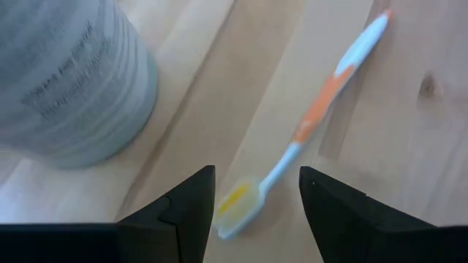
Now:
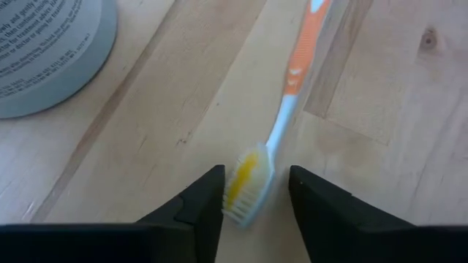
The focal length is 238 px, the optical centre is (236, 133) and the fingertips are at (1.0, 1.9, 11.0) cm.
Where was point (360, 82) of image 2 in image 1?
[366, 129]
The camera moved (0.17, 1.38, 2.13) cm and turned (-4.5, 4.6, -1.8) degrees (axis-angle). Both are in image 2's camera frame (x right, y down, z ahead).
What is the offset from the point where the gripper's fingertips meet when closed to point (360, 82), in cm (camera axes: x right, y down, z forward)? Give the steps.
Same point in image 1: (366, 129)
Lens distortion: small
With the camera's turn undone = (366, 129) rotated by (4.5, -4.6, 1.8) degrees = (343, 114)
Parallax in y = 114 - 82 = 32 px
Pixels from centre = 114 - 133 = -19 px
Depth = (focal length * move down - pixels from centre * move ahead) / parallax = (238 * 1.38 - (-19) * 2.13) / 32 = (328.44 - (-40.47)) / 32 = 368.91 / 32 = 11.5 cm
Right of the camera = (x - centre x) * depth / focal length = (360 - 236) * 11.5 / 238 = 6.0 cm
Down from the camera = (y - centre y) * depth / focal length = (82 - 133) * 11.5 / 238 = -2.5 cm
From the fingertips = (right, down, depth) - fingertips = (6.0, -2.5, 11.5) - (1.0, 1.9, 11.0) = (5.0, -4.4, 0.5) cm
Would the fingertips close on that exact spot? no
